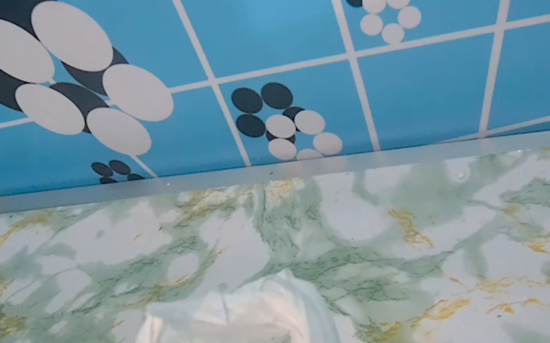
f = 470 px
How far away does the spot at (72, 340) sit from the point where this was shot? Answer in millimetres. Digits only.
376
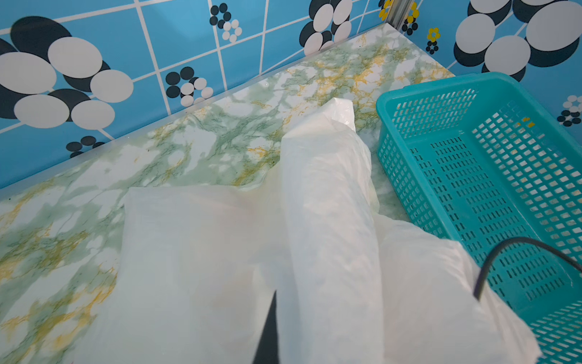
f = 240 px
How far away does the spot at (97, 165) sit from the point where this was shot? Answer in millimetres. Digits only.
376
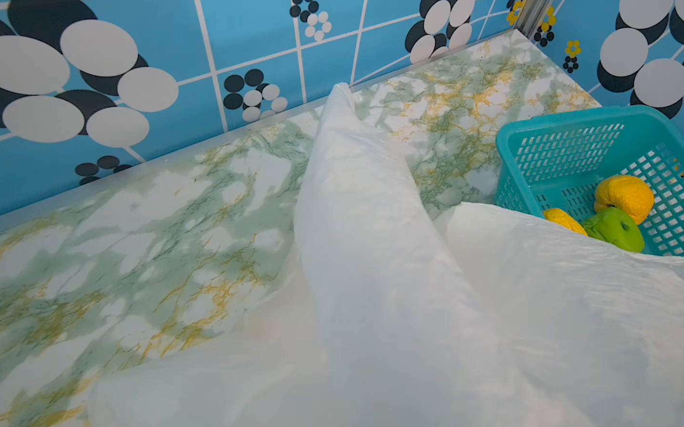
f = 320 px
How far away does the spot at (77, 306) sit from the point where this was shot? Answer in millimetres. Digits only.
361
